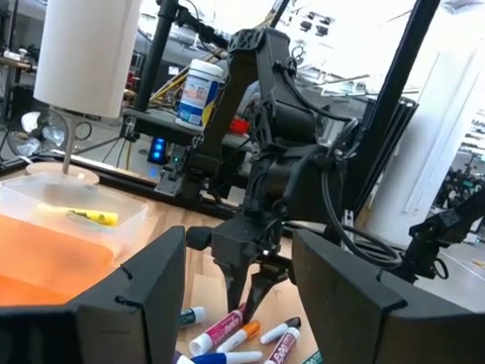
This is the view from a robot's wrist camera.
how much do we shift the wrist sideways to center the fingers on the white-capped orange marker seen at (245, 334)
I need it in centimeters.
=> right by 2.3
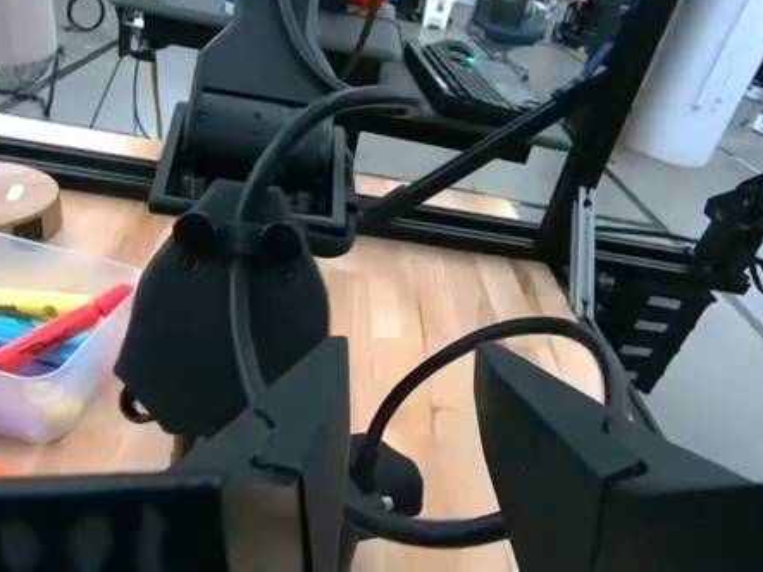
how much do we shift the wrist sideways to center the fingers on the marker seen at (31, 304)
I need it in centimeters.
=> left by 25.9
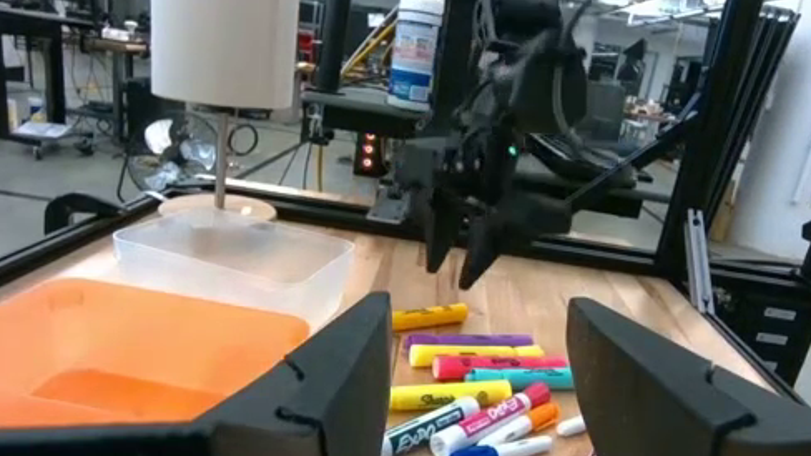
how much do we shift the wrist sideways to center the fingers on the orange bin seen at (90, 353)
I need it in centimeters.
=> left by 26.1
